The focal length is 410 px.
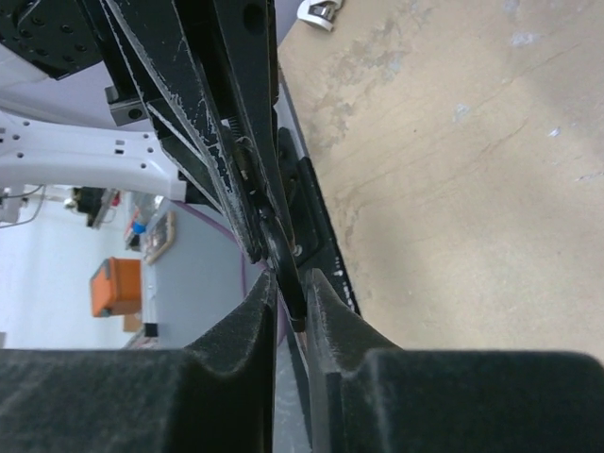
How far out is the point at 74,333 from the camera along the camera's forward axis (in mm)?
2382

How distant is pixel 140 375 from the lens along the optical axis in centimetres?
3.3

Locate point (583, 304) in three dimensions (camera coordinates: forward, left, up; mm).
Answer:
(262, -181, -50)

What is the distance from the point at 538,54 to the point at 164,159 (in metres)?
0.34

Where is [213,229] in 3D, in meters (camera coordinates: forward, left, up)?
(0.697, 0.151, -0.006)

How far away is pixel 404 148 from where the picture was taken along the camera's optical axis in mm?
405

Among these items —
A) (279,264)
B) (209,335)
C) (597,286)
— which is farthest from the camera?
(597,286)

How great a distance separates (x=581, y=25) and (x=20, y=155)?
1.572 ft

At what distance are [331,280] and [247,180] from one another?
0.32 m

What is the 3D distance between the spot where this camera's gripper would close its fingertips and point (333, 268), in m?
0.30

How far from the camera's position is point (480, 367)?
1.31 inches

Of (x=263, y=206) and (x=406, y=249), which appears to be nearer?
(x=263, y=206)

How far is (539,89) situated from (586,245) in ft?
0.41

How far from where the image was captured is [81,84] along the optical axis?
65.1 cm

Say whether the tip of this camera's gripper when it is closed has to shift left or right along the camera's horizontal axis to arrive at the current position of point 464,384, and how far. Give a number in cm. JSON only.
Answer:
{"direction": "right", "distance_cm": 1.6}

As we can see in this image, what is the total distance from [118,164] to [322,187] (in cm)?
22.7

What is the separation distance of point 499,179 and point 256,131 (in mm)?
248

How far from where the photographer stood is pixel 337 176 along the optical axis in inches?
18.84

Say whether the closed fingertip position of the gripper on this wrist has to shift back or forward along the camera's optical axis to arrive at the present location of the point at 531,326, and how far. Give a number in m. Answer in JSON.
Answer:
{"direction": "forward", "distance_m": 0.134}

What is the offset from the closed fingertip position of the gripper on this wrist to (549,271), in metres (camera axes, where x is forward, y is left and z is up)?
(0.132, -0.174, -0.013)

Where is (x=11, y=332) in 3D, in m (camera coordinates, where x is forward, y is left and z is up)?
(2.198, 1.596, -0.583)

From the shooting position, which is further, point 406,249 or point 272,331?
point 406,249

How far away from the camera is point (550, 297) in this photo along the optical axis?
0.911 feet

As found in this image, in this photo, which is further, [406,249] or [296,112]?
[296,112]

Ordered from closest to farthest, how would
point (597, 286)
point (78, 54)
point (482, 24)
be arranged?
point (78, 54)
point (597, 286)
point (482, 24)

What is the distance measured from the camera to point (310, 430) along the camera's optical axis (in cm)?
42.5

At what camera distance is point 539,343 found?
0.28 m
